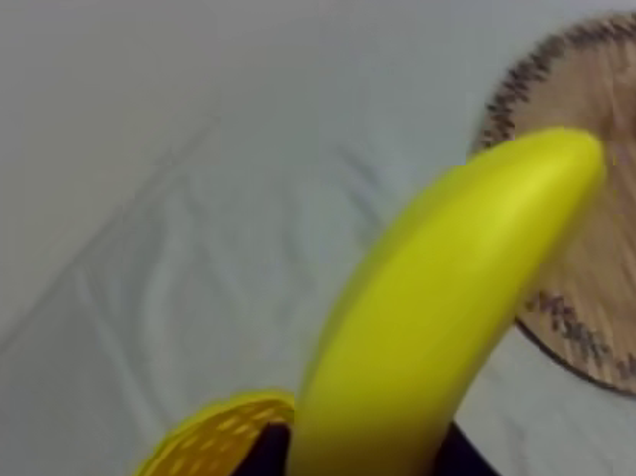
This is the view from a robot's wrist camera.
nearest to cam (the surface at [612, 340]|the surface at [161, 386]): The surface at [612, 340].
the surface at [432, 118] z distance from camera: 0.49 metres.
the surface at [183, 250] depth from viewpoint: 0.56 metres.
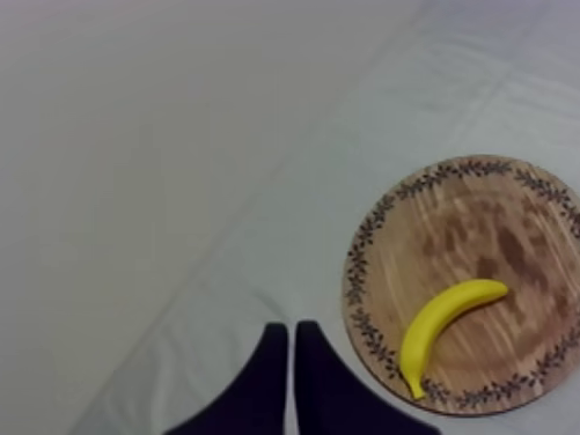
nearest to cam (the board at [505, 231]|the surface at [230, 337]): The board at [505, 231].
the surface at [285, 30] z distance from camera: 0.63 metres.
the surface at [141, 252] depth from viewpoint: 0.63 metres.
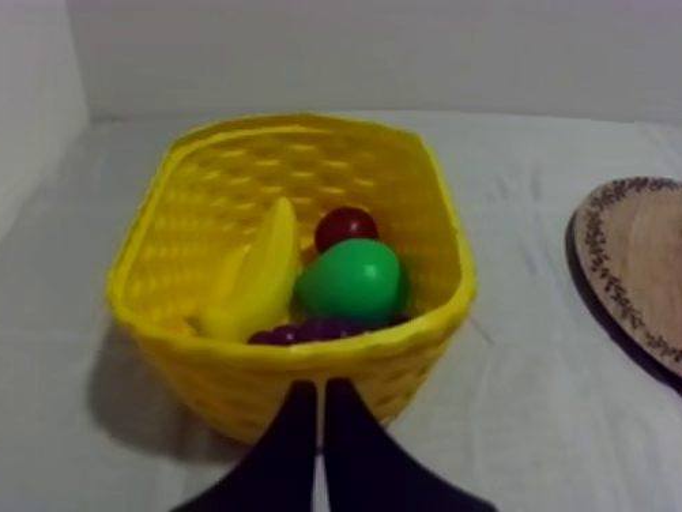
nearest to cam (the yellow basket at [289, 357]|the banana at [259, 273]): The yellow basket.
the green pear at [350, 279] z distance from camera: 0.32 metres.
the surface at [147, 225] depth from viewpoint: 0.30 metres.
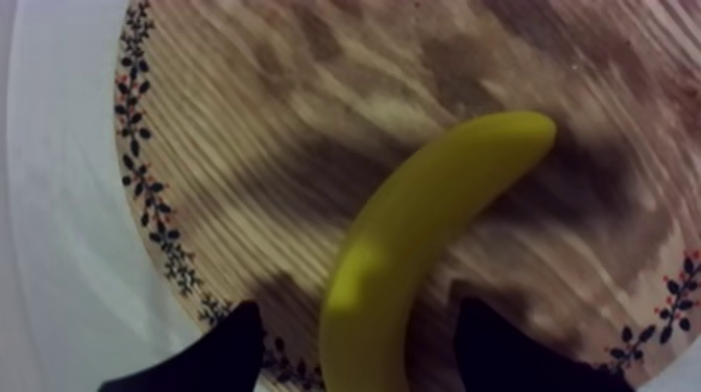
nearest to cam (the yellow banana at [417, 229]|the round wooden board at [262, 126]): The yellow banana.
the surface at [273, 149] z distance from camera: 0.18 metres.
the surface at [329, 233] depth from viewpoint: 0.19 metres.
